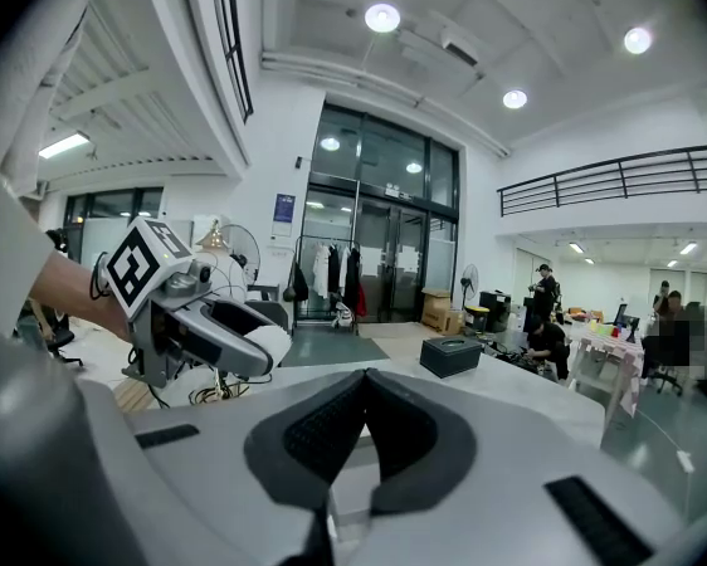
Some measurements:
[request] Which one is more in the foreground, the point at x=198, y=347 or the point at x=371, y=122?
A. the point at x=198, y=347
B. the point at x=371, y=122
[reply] A. the point at x=198, y=347
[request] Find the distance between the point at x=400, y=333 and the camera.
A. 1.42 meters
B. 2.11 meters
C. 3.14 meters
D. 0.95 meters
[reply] C. 3.14 meters
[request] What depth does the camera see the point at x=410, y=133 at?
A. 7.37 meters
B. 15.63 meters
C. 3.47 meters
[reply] C. 3.47 meters
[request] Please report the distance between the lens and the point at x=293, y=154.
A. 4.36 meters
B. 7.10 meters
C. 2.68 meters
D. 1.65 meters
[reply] C. 2.68 meters
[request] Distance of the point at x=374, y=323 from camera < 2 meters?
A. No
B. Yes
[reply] A. No
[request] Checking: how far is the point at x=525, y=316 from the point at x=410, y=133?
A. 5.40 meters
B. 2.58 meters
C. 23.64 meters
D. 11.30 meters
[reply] A. 5.40 meters
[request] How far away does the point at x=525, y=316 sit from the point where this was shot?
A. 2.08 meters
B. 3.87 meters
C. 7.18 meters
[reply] B. 3.87 meters
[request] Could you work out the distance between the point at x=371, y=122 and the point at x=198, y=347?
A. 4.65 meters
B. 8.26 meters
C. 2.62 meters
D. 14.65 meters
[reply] A. 4.65 meters
